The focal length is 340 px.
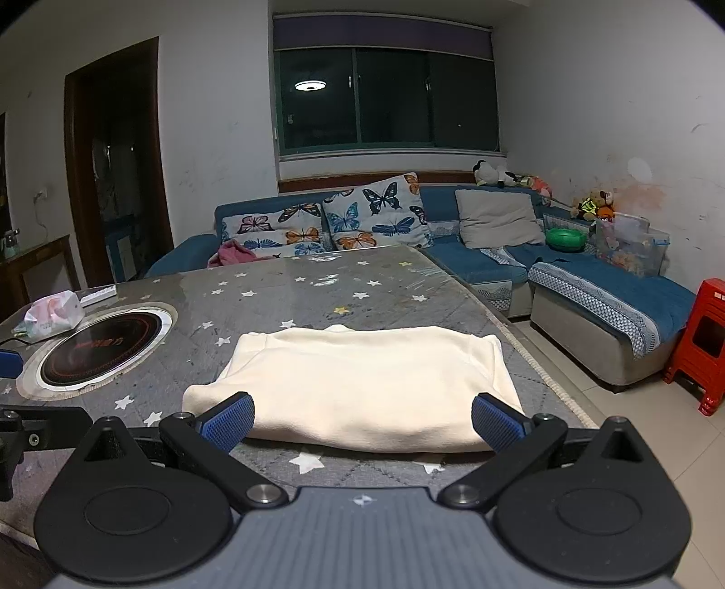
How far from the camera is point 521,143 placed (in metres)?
2.482

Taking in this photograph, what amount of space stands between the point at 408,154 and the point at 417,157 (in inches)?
3.39

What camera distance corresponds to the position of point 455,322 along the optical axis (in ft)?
1.361

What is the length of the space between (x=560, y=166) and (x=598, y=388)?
5.854 ft

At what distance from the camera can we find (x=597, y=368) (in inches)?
47.04

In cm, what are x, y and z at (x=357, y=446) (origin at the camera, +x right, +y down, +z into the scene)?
(-0.4, 9.4, 22.5)

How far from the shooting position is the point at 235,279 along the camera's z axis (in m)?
0.633

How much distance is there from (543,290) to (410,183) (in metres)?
1.040

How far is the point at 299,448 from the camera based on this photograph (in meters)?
0.239

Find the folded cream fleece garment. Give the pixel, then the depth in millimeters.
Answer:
[363, 385], 269 millimeters

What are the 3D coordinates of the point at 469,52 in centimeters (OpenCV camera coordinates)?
(101.7, -249.2, 237.6)

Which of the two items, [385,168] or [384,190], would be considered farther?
[385,168]

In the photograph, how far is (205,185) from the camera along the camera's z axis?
1.949m

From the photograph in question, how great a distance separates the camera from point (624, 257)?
55.78 inches

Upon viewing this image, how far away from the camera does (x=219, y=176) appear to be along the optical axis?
6.410 feet

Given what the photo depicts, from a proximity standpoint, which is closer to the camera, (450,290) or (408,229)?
(450,290)

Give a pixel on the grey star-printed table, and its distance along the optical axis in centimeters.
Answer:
(281, 313), 47.6 centimeters

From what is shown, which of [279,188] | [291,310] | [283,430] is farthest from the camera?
[279,188]

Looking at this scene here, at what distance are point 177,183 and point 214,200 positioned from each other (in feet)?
0.987
